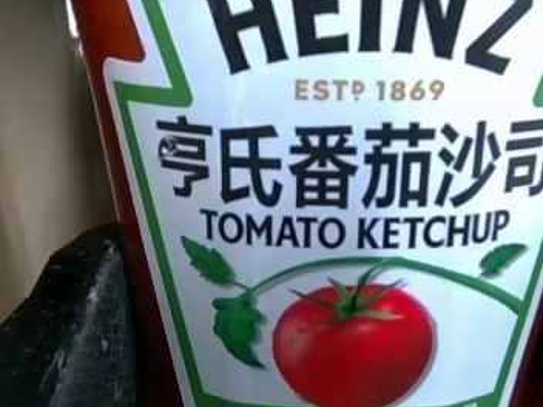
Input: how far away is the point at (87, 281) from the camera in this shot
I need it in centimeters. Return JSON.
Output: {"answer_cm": 7.4}
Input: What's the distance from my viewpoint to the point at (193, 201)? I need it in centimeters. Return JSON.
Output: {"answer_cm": 6.6}
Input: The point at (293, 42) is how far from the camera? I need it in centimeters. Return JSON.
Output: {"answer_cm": 6.0}
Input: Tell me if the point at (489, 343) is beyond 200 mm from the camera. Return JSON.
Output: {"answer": false}
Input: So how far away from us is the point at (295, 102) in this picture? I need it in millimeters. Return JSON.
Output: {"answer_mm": 61}
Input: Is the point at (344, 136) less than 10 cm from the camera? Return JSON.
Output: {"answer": true}
